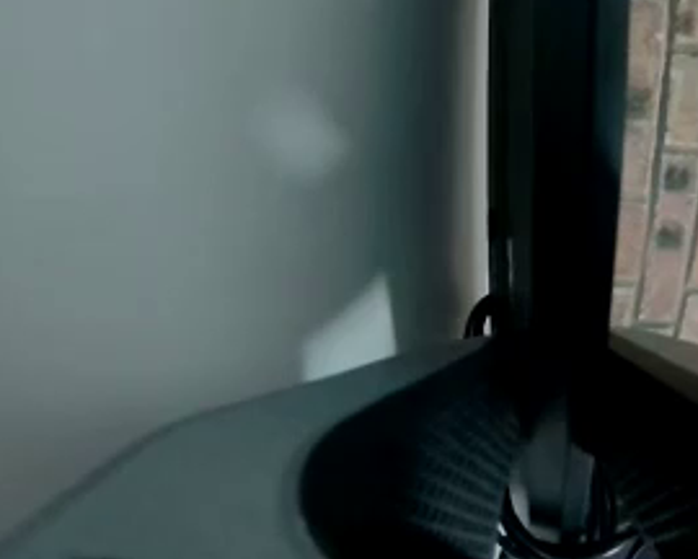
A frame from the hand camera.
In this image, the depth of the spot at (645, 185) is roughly 41 cm.
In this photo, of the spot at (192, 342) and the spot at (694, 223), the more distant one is the spot at (694, 223).
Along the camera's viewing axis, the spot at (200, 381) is 12 cm out.
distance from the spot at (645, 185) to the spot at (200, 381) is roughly 54 cm
